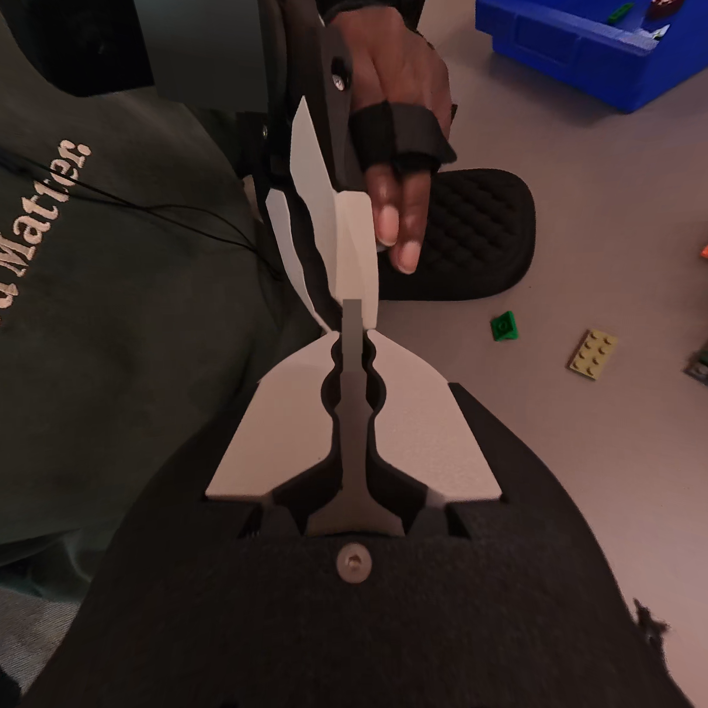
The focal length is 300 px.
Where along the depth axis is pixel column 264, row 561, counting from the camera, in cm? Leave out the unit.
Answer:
4.9
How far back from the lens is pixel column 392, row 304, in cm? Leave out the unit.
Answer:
25.2
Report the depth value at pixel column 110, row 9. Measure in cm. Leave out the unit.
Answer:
10.3
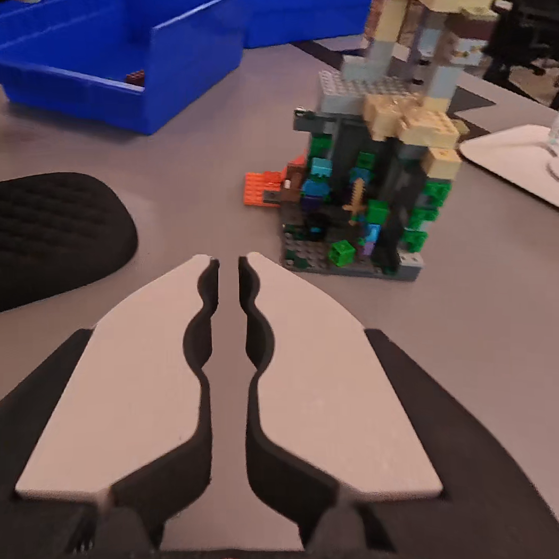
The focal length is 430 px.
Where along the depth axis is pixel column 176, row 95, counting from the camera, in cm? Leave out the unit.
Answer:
45.6
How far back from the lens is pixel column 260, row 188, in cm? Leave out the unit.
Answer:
38.1
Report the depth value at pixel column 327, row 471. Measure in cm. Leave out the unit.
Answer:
6.7
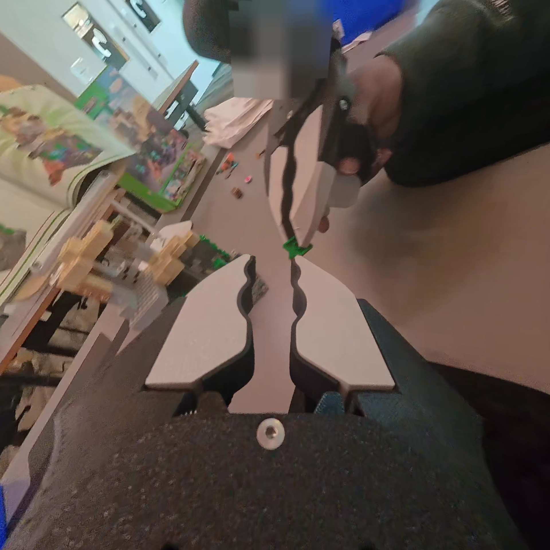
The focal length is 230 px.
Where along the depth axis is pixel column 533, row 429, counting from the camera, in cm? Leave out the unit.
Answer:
11.7
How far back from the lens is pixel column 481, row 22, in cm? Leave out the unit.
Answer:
17.2
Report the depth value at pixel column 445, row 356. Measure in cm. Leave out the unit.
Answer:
16.6
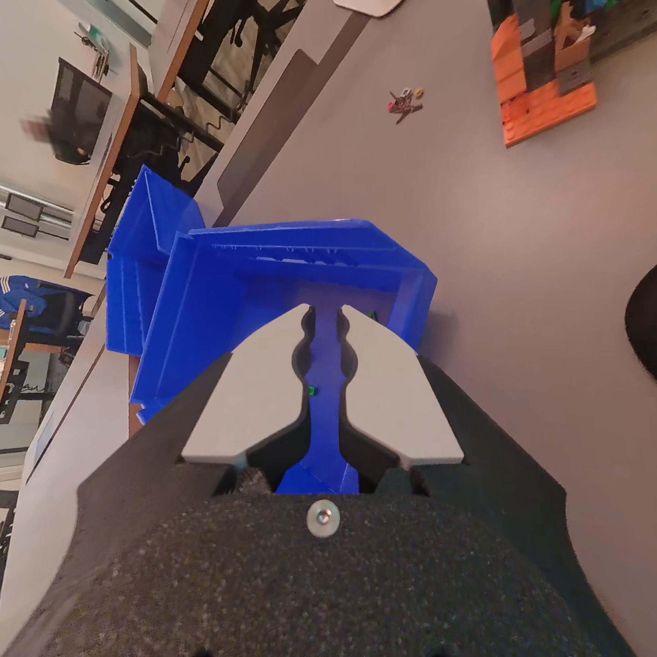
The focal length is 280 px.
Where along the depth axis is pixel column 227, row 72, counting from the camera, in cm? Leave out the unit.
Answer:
258.5
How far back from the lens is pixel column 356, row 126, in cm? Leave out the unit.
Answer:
31.2
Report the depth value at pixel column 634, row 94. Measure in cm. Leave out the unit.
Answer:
16.2
